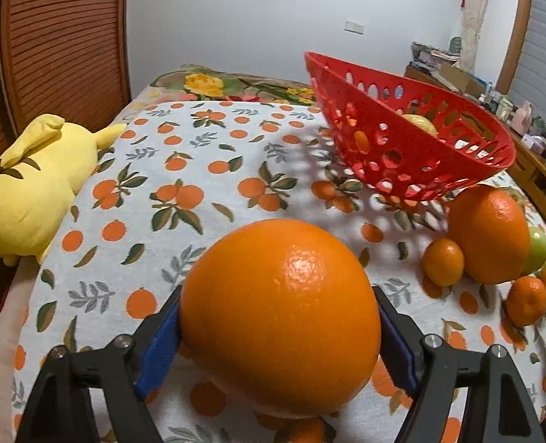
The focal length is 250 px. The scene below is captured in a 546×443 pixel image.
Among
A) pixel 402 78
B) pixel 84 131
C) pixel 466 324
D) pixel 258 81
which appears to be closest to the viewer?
pixel 466 324

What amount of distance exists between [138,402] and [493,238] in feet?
0.698

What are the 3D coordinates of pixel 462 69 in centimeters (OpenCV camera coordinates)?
(154.1, -125.5, 135.4)

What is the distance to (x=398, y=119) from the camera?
0.447 ft

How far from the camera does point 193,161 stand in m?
0.234

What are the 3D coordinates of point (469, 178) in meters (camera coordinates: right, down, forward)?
(0.152, -0.034, 0.150)

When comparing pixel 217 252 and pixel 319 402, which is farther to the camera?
pixel 217 252

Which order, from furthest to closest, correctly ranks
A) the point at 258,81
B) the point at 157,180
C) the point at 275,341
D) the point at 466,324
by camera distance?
the point at 258,81
the point at 157,180
the point at 466,324
the point at 275,341

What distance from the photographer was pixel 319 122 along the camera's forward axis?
0.330m

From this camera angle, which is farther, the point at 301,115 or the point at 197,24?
the point at 197,24

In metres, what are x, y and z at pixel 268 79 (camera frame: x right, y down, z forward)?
(-0.027, -0.785, 1.249)

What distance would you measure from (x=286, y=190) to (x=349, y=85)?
4.09 inches

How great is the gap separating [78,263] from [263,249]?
0.153m

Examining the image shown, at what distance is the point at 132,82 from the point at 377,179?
236.9cm

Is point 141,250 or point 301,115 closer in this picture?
point 141,250

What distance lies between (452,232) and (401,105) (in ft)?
0.719

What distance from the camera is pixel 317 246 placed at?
84 millimetres

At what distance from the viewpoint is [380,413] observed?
10.1cm

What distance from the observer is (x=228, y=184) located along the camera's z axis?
0.216 meters

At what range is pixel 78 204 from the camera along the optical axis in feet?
0.587

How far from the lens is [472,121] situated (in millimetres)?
1163

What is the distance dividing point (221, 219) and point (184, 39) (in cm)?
211.3

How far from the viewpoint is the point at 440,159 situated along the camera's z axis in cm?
14.3
